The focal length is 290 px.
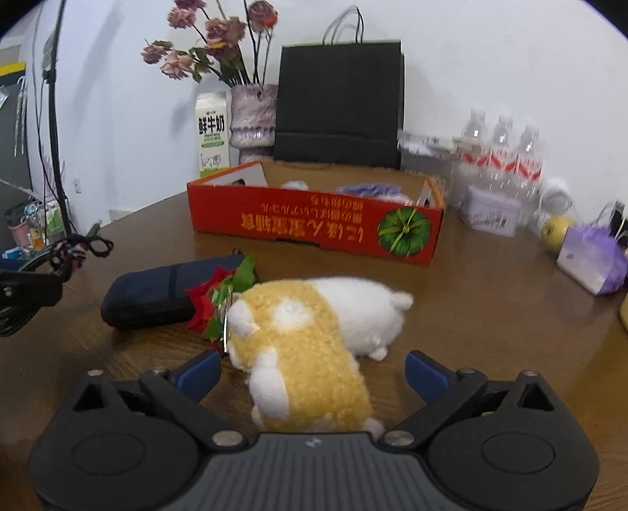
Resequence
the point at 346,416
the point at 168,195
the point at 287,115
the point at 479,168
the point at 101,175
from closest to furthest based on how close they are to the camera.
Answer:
the point at 346,416, the point at 479,168, the point at 287,115, the point at 168,195, the point at 101,175

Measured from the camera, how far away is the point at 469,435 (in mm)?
52

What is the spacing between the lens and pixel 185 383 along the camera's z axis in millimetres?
93

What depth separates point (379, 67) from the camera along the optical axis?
0.414 m

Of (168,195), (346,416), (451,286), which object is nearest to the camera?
(346,416)

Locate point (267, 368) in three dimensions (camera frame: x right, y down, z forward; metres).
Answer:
(-0.021, 0.037, 0.121)

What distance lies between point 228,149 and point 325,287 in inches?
22.05

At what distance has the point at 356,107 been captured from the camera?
473 millimetres

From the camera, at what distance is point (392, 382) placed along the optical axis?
0.181m

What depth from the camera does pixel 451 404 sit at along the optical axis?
68 mm

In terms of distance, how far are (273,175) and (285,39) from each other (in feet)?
1.266

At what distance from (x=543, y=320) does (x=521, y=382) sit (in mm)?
238

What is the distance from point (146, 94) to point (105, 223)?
2.356 feet

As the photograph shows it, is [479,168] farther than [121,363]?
Yes

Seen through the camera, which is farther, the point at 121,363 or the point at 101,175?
the point at 101,175

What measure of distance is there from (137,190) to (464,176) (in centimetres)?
112.0

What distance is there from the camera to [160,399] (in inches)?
2.66

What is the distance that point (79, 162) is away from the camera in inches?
41.51

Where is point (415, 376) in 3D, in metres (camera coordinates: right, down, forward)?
(0.045, 0.042, 0.121)

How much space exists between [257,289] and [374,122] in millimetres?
455

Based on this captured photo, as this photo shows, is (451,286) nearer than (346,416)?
No

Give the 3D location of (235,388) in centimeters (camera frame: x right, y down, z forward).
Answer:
(-5.0, 6.6, 17.2)

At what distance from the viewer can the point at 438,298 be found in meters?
0.266
